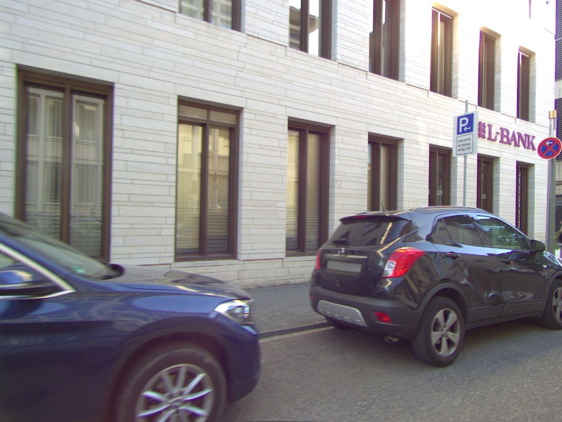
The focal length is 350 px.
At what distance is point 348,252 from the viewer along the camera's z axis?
3957mm

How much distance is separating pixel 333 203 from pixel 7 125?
6262mm

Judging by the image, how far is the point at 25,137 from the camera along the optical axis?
5.74 metres

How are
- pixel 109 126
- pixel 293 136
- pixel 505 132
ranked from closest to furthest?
1. pixel 109 126
2. pixel 293 136
3. pixel 505 132

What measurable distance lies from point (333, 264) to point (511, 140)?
11.7m

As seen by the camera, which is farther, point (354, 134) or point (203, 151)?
point (354, 134)

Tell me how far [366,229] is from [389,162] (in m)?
6.35

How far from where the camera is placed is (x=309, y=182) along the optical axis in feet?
28.2

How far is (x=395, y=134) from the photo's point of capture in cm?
941

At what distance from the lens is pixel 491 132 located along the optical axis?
38.6 ft

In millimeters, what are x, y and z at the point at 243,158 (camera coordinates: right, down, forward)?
(-761, -1033, 7114)

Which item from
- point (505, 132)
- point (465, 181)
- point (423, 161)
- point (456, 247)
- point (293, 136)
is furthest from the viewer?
point (505, 132)

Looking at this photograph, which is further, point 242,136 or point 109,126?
point 242,136

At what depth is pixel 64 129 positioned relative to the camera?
18.8 ft

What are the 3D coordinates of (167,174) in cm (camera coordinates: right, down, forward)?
(-208, -64, 634)

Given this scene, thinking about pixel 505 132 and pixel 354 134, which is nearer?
pixel 354 134

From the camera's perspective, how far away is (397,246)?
11.9 feet

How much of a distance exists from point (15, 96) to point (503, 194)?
13.8m

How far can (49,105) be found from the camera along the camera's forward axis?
19.7ft

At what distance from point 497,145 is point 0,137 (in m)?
13.5

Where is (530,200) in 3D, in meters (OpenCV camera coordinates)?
(9.55, -0.38, 13.16)

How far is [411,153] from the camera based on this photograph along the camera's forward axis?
9.72 m

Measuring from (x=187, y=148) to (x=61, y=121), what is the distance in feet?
7.01
